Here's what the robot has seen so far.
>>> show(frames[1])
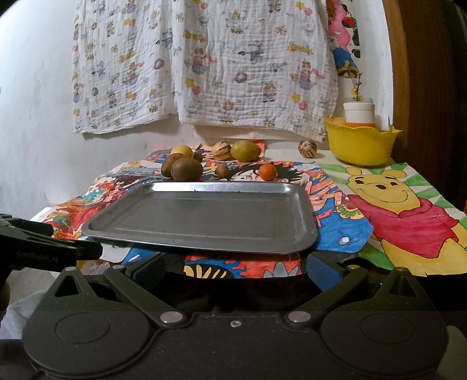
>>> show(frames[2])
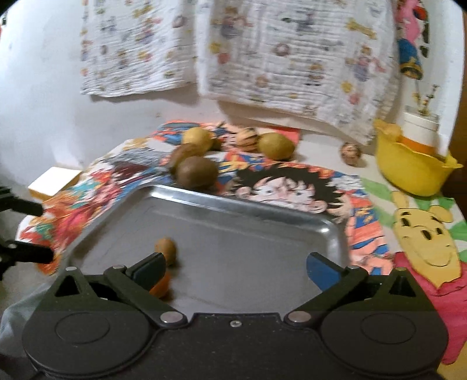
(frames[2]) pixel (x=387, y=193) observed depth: 14 inches
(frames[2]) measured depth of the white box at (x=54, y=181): 32 inches
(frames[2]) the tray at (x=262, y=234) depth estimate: 10 inches
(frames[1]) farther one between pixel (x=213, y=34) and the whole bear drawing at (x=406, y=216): pixel (x=213, y=34)
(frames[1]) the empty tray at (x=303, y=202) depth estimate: 11 inches
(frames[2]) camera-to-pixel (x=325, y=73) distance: 15 inches
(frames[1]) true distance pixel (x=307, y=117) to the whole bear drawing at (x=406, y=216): 16 inches
